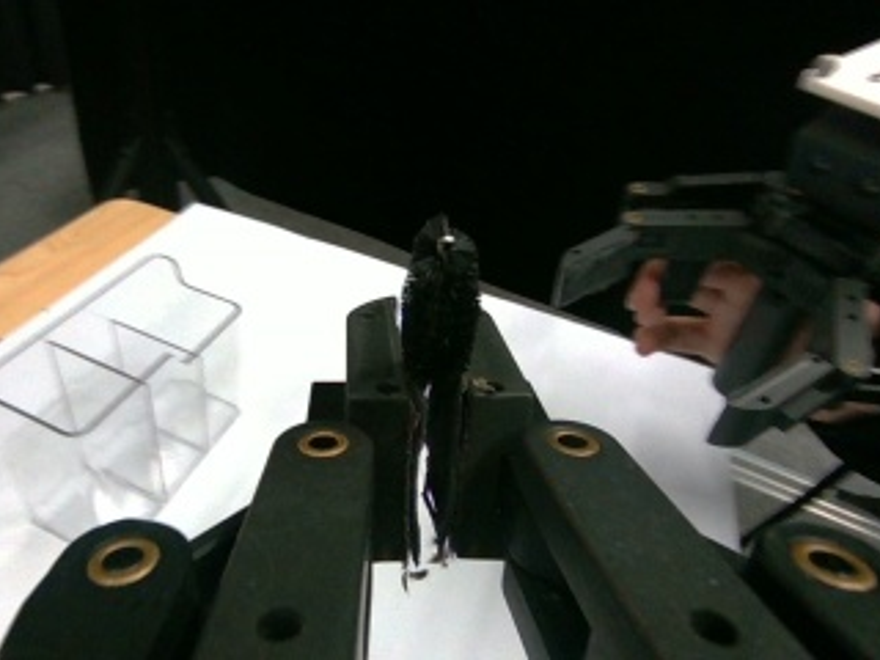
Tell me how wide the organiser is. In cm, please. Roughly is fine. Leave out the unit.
13
